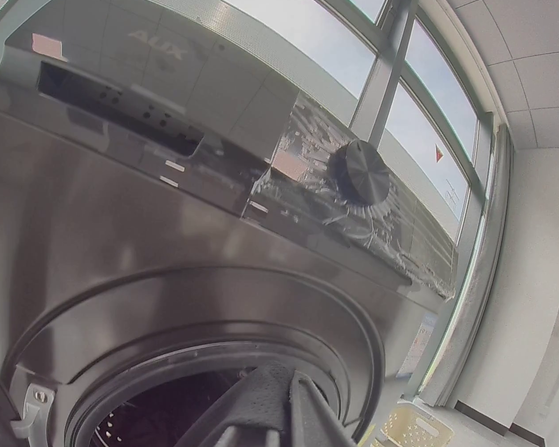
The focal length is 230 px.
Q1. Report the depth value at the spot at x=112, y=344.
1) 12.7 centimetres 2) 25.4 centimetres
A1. 1) 12.7 centimetres

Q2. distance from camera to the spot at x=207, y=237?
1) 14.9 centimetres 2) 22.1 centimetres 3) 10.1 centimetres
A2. 1) 14.9 centimetres

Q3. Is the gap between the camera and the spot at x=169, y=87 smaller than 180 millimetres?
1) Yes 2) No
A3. 1) Yes

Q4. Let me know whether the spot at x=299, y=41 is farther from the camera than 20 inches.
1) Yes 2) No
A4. 1) Yes

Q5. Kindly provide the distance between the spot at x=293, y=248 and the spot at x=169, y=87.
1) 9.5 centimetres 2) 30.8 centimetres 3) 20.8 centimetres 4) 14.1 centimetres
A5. 4) 14.1 centimetres

